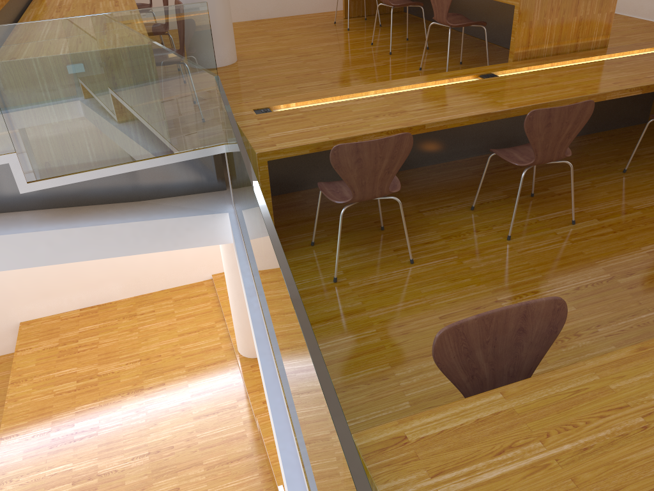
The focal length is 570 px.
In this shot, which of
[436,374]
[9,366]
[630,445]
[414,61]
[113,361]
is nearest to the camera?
[630,445]

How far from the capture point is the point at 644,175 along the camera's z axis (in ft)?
11.6

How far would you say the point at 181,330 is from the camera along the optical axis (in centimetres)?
714

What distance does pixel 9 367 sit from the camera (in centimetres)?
737

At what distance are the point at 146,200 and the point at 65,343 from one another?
171 inches

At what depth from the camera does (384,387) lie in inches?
84.6

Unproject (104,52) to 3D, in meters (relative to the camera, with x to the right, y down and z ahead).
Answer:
(-1.11, -0.97, 2.83)

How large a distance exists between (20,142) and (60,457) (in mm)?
3914

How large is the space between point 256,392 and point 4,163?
3.89m

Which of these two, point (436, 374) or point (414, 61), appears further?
point (414, 61)

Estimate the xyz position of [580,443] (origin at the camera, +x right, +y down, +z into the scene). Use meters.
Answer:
(0.53, 0.41, 1.18)

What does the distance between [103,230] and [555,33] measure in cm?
310

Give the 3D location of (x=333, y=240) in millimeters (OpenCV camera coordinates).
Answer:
(36, -29, 3066)

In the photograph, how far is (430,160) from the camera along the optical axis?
3.80m

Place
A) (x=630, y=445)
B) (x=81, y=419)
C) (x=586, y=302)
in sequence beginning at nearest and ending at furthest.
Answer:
1. (x=630, y=445)
2. (x=586, y=302)
3. (x=81, y=419)

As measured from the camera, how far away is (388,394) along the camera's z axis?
2115 millimetres

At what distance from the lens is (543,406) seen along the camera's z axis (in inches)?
49.9

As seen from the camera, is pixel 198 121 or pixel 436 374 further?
pixel 198 121

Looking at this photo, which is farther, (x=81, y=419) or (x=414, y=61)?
(x=81, y=419)

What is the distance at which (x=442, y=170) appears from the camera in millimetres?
3746

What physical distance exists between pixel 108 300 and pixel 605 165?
6.37m

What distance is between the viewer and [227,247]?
5783 mm

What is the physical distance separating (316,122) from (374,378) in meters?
1.36
